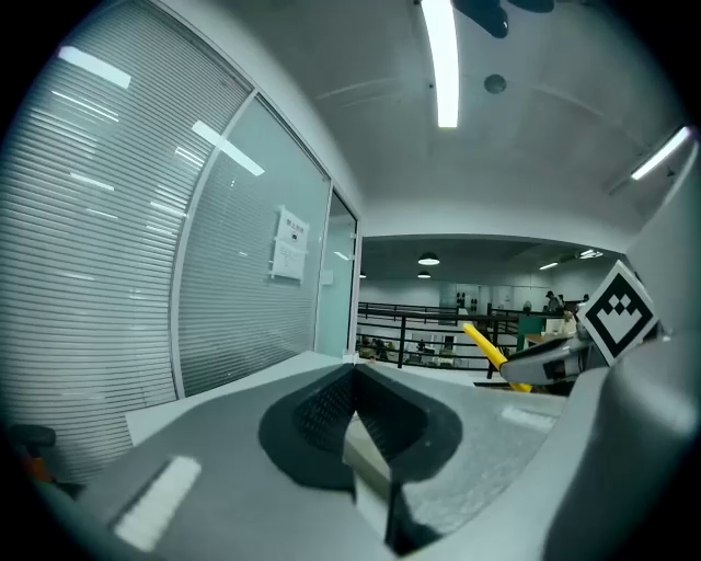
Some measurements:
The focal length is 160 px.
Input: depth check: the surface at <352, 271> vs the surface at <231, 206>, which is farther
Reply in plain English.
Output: The farther one is the surface at <352, 271>.
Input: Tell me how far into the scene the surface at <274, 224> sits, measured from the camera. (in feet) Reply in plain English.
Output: I'd say 3.2ft.
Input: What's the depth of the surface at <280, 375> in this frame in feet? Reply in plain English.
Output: I'd estimate 2.2ft.
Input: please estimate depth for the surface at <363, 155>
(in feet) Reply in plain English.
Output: Roughly 7.4ft from the viewpoint.
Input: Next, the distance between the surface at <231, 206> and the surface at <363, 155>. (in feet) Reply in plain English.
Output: They're about 7.9ft apart.
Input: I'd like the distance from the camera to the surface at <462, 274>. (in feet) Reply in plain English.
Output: Somewhere near 18.3ft.
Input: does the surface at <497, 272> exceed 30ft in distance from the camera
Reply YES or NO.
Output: NO.
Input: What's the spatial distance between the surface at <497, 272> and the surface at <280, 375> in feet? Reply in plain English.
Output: It comes to 24.3ft.
